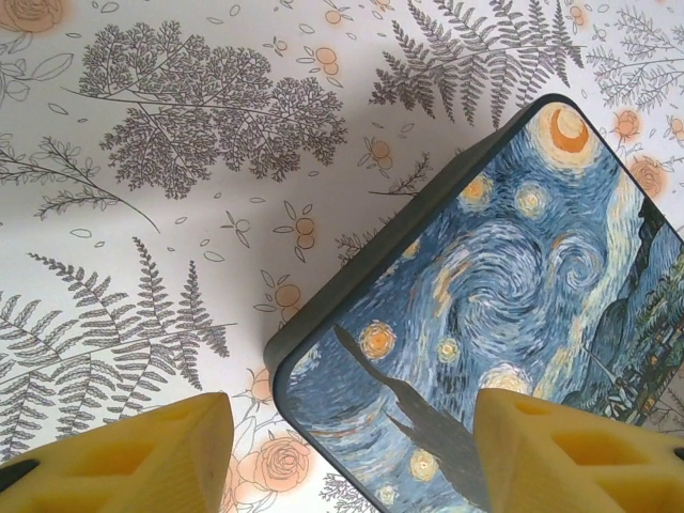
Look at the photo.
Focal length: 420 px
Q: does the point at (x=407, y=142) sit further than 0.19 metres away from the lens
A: yes
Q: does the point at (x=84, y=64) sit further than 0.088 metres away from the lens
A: yes
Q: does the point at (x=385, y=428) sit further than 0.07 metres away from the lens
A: yes
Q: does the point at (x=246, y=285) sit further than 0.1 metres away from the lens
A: yes
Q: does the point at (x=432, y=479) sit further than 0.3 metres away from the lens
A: no
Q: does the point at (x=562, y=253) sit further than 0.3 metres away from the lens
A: no
